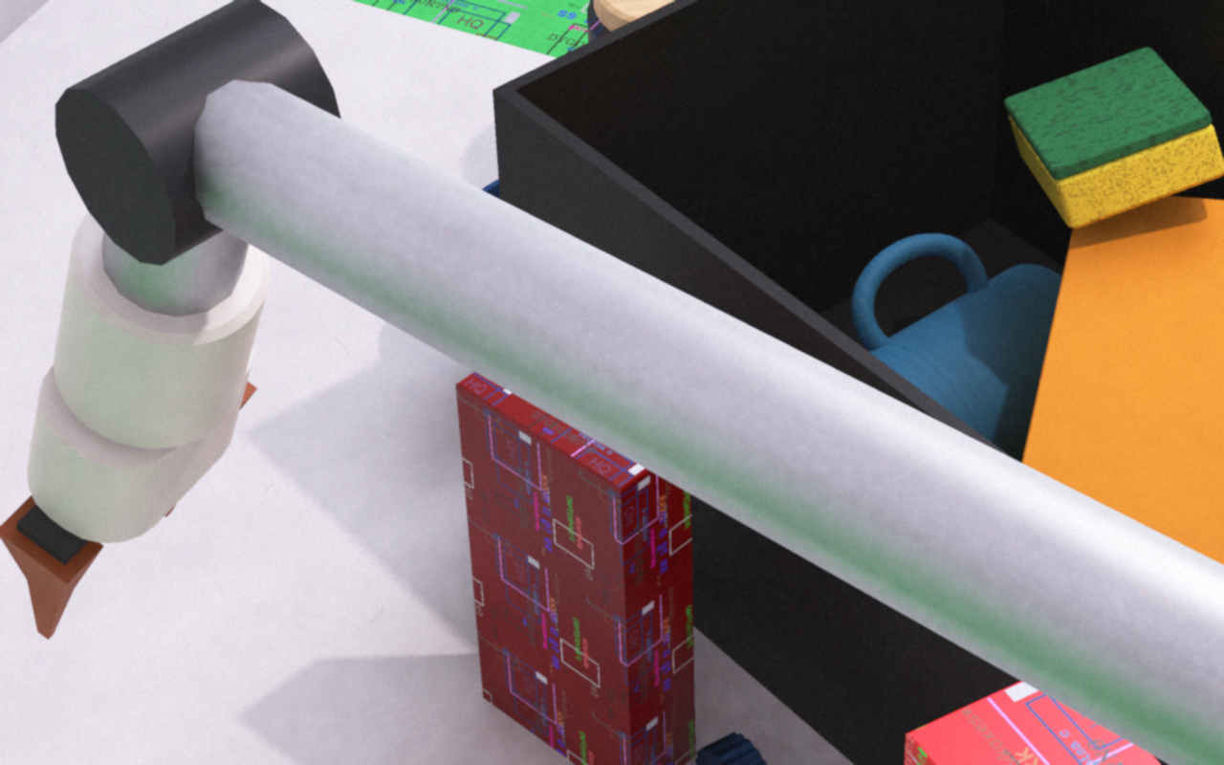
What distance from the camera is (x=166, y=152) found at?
2.963ft

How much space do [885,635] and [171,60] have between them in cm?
41.4

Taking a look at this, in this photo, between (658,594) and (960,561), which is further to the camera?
(658,594)

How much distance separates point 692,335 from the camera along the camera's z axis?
78.3 cm

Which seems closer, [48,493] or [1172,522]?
[48,493]

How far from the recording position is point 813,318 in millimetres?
1138

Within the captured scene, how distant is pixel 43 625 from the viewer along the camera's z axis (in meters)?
1.144

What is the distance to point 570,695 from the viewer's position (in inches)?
48.74

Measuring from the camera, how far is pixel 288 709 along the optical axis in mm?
1295

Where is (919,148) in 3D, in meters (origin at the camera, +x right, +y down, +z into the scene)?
(0.148, -0.112, 1.456)

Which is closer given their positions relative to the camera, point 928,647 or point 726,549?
point 928,647

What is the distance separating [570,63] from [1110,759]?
41.6 centimetres

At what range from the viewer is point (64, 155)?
0.944 meters

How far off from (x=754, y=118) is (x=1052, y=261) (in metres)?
0.213

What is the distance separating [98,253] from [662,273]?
0.935 feet

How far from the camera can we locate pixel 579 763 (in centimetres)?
126.3

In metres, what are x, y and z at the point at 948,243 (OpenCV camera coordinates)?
(0.150, -0.062, 1.354)
